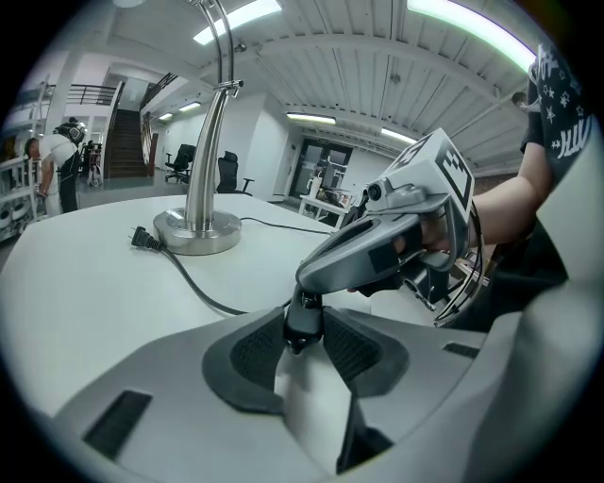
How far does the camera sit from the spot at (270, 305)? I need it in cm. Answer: The spot at (270, 305) sits about 14.8 cm away.
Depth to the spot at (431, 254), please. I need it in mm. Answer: Close to 106 mm.
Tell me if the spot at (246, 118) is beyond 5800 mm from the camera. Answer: no
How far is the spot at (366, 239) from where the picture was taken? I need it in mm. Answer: Approximately 93 mm.
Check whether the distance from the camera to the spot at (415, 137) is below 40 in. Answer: no
